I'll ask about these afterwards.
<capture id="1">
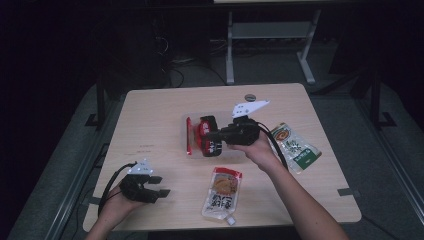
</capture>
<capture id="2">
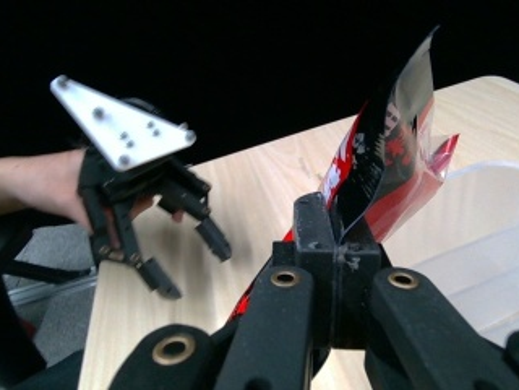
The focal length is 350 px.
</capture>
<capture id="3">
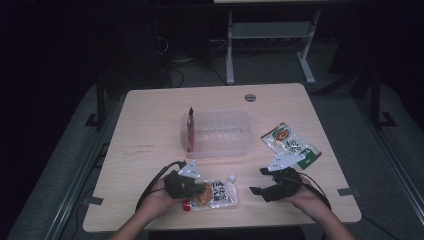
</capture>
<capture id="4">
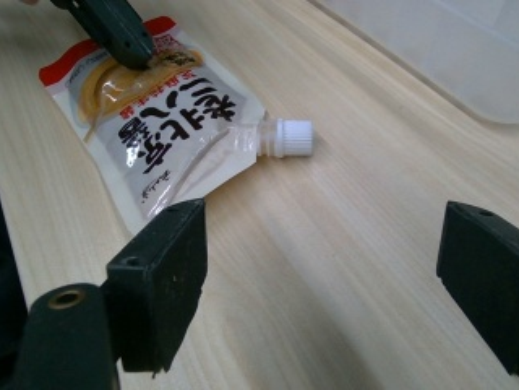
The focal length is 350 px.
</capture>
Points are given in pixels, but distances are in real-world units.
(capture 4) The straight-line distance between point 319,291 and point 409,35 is 139 mm.
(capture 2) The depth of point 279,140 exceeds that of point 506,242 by 276 mm.
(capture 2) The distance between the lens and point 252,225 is 386 mm.
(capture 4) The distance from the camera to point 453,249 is 88 mm.
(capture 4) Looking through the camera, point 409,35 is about 178 mm away.
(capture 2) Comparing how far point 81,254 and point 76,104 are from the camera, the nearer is point 76,104.
